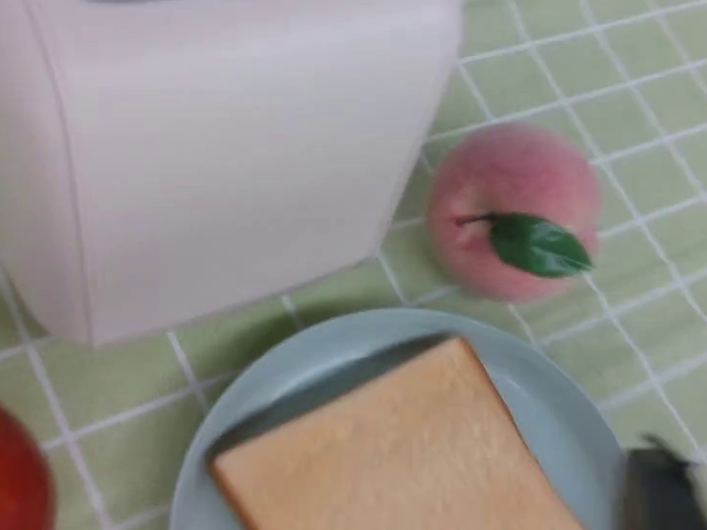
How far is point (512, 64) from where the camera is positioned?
47.4 centimetres

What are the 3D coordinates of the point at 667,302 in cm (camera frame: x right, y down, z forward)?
(15.7, 1.9, 42.5)

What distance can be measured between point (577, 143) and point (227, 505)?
0.263 meters

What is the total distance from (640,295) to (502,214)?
122 mm

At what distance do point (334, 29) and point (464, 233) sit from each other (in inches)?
5.74

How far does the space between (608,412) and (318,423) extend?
0.479ft

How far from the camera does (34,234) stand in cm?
25.3

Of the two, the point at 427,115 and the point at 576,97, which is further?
the point at 576,97

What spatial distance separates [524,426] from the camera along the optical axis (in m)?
0.365

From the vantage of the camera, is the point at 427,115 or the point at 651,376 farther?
the point at 651,376

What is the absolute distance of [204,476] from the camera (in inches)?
12.67

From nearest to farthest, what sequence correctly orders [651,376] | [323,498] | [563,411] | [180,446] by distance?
[323,498] < [180,446] < [563,411] < [651,376]

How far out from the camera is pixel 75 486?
0.320m

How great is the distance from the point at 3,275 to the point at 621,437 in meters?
0.265

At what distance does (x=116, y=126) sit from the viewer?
0.692 feet

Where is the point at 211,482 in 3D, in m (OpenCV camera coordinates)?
(-0.051, 0.079, 0.323)

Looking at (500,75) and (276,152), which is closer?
(276,152)

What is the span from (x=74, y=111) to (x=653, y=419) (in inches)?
11.55

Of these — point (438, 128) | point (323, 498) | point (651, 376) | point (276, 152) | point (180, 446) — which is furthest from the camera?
point (438, 128)

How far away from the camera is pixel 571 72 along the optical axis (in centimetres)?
48.2

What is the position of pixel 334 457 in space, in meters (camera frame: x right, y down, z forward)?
(-0.007, 0.068, 0.309)

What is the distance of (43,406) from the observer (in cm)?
32.9

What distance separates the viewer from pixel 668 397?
399 mm
